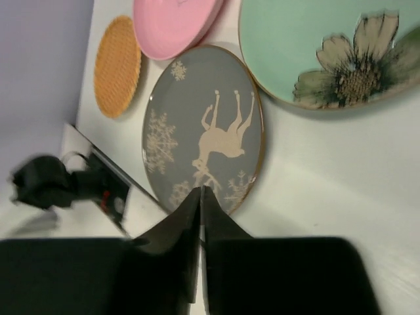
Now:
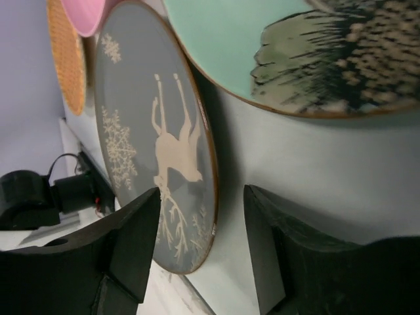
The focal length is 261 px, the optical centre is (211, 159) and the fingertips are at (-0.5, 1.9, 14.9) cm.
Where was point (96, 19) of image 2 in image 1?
[176, 50]
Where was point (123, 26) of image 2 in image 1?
[200, 59]
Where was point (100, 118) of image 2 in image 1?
[148, 118]
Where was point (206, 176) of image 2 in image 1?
[250, 150]
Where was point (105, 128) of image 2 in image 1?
[150, 126]
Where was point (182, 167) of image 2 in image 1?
[226, 149]
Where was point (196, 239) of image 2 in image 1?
[231, 194]
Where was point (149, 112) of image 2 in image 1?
[201, 115]
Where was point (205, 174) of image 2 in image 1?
[249, 149]
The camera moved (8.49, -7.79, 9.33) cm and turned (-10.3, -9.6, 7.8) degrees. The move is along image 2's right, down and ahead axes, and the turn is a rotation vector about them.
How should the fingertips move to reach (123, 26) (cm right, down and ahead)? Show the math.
Same point in image 1: (200, 59)
Lens distortion: small
Without the rotation = (200, 59) rotated by (10.3, 9.6, -7.8) degrees = (227, 0)
Disparity in x = 227 − 123 = 104 px
Pixels from centre = 227 − 211 = 16 px
Depth = (focal length × move right − pixels from centre × move ahead) / disparity = (261 × 8.49 − 16 × 9.33) / 104 = (2215.89 − 149.28) / 104 = 2066.61 / 104 = 19.9 cm
Right of the camera ≈ -6.8 cm
Down from the camera ≈ -10.3 cm
Offset = (right, down, depth) − fingertips = (-6.8, -10.3, 19.9) − (-0.5, 1.9, 14.9) = (-6.3, -12.2, 5.0) cm
Between the fingers? no
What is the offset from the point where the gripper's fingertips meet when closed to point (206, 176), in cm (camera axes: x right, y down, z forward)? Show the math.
Same point in image 1: (250, 150)
Lens distortion: small
Without the rotation = (250, 150) rotated by (10.3, 9.6, -7.8) degrees = (293, 92)
Disparity in x = 293 − 206 = 87 px
Pixels from centre = 293 − 211 = 82 px
Depth = (focal length × move right − pixels from centre × move ahead) / disparity = (261 × 8.49 − 82 × 9.33) / 87 = (2215.89 − 765.06) / 87 = 1450.83 / 87 = 16.7 cm
Right of the camera = (x − centre x) × depth / focal length = (206 − 211) × 16.7 / 261 = -0.3 cm
Down from the camera = (y − centre y) × depth / focal length = (176 − 159) × 16.7 / 261 = 1.1 cm
Offset = (right, down, depth) − fingertips = (-0.3, 1.1, 16.7) − (-0.5, 1.9, 14.9) = (0.2, -0.8, 1.8) cm
Between the fingers? no
